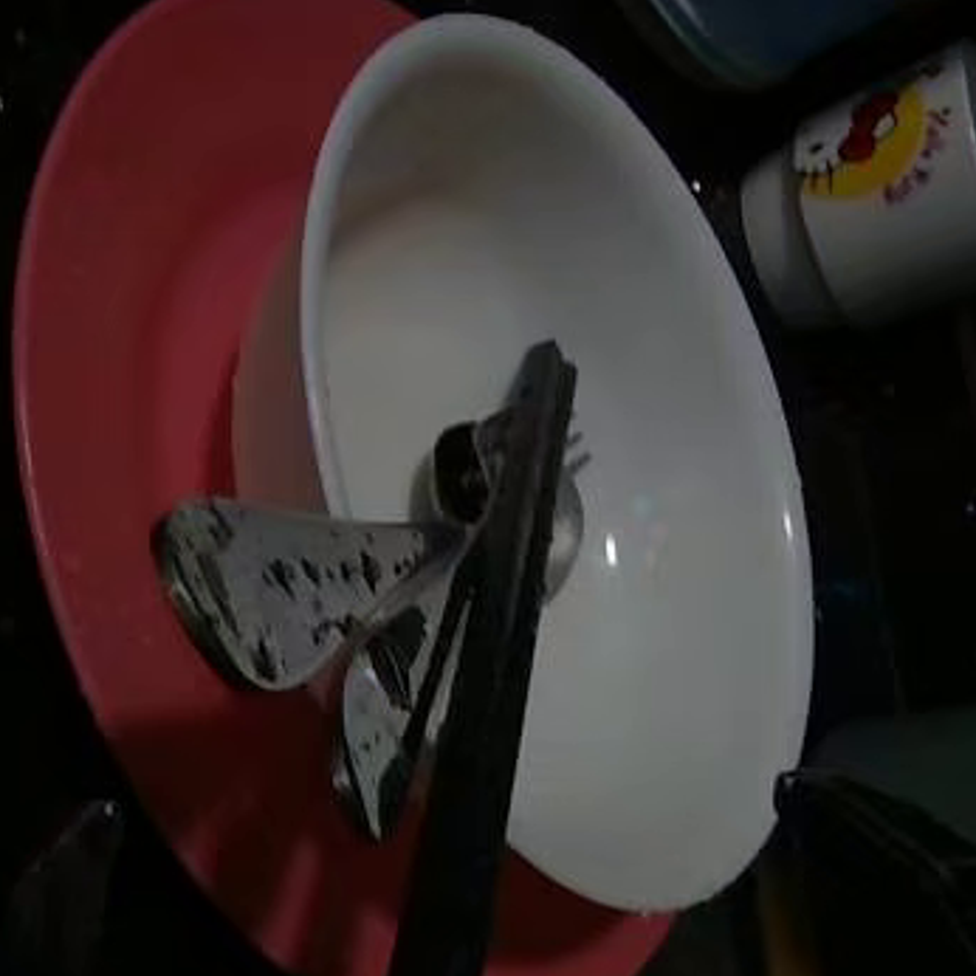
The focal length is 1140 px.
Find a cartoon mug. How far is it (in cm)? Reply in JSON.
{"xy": [889, 187], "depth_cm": 39.2}
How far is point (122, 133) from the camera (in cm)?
19.4
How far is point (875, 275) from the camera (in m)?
0.407
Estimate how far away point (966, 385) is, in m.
0.479
